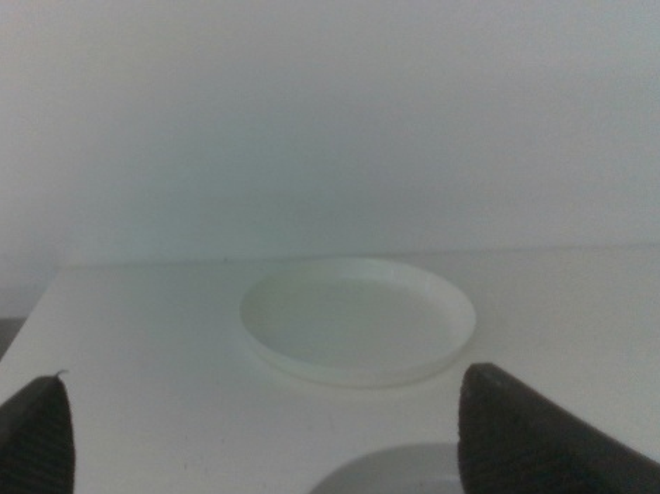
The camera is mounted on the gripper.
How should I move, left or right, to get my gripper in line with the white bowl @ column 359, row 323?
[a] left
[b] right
b
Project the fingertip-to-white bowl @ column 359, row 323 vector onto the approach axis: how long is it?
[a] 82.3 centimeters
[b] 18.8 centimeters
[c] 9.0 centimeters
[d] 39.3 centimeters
d
